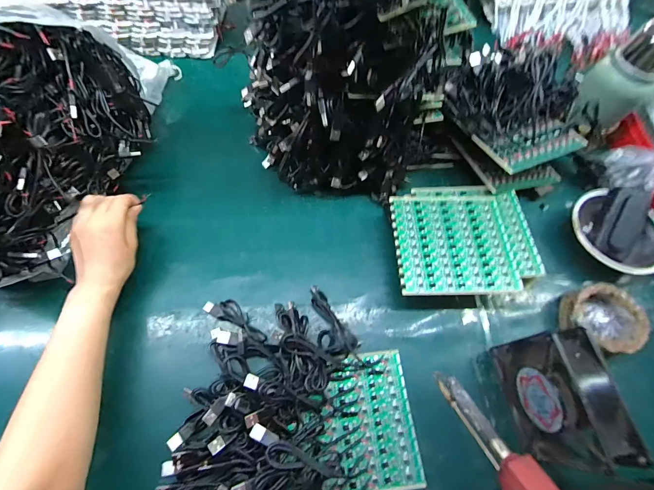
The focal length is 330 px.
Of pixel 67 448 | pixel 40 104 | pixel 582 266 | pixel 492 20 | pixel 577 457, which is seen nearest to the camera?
pixel 67 448

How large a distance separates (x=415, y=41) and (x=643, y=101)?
1.369 ft

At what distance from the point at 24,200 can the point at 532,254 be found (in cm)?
64.3

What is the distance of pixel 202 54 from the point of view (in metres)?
0.63

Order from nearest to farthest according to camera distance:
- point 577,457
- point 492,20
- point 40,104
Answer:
point 577,457, point 40,104, point 492,20

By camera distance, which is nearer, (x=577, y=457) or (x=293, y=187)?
(x=577, y=457)

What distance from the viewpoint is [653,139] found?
0.53 metres

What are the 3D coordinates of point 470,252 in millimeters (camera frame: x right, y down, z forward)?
(192, 10, 446)

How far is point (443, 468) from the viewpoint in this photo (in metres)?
0.37

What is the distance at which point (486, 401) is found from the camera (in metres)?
0.41

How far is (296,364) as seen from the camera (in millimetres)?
387

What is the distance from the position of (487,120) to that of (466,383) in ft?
1.20

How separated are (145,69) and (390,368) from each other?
1.989 ft

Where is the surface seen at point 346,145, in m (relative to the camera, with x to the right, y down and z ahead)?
(0.027, -0.145, 0.477)

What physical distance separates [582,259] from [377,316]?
315 mm

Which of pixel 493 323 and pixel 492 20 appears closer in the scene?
pixel 493 323

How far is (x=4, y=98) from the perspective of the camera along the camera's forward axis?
34.8 centimetres

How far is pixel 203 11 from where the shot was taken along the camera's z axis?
1.899 ft

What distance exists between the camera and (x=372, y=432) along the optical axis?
38.5 cm

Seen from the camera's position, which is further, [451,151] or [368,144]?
[451,151]

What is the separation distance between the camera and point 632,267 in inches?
18.36

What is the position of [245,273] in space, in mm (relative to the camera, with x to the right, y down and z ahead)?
(-113, 39, 457)

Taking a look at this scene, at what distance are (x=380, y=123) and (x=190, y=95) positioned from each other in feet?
1.34
